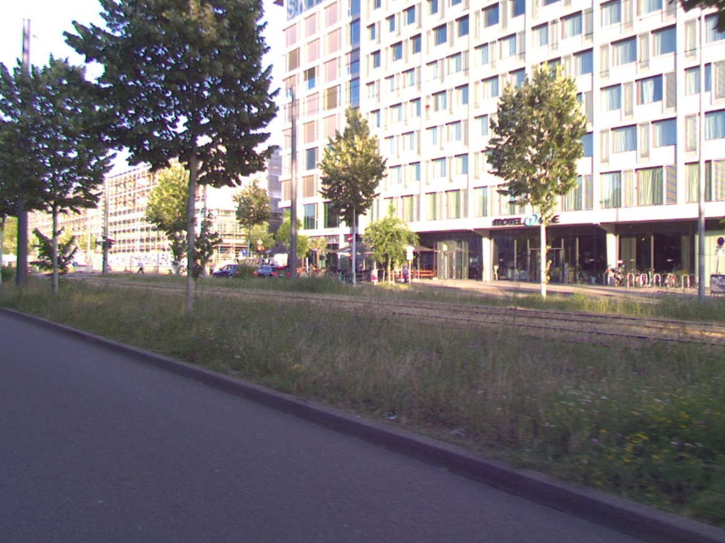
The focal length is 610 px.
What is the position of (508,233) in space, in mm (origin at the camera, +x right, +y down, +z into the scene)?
(11824, -2969, 48137)

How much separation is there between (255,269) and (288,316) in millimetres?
24059

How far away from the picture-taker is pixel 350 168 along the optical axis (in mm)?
26608

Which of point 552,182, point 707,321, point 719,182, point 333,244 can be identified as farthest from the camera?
point 333,244

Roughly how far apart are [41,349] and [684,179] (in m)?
35.0

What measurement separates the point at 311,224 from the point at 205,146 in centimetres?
6550

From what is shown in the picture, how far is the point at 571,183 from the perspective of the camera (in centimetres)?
1799

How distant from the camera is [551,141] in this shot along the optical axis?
1761 centimetres

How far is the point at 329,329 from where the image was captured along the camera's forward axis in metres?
9.91

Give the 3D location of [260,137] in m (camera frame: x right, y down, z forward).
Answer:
(-1.96, -2.55, 12.05)

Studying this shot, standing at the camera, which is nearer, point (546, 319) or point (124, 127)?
point (124, 127)

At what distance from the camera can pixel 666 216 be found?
3536 cm

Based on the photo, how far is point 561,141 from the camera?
738 inches

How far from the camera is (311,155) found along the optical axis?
71075 millimetres

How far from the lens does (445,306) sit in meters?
17.6

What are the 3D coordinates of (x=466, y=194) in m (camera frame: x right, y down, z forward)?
(8.53, -6.10, 48.64)

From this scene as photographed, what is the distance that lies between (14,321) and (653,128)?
35150 mm

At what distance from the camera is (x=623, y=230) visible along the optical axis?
40.1 meters

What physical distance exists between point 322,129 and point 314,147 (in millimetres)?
2237

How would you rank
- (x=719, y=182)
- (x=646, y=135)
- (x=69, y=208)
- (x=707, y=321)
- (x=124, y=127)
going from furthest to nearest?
(x=646, y=135)
(x=719, y=182)
(x=69, y=208)
(x=707, y=321)
(x=124, y=127)

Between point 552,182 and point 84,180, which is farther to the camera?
point 84,180

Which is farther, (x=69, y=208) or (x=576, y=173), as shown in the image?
(x=69, y=208)

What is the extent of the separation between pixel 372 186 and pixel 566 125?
10.1 meters
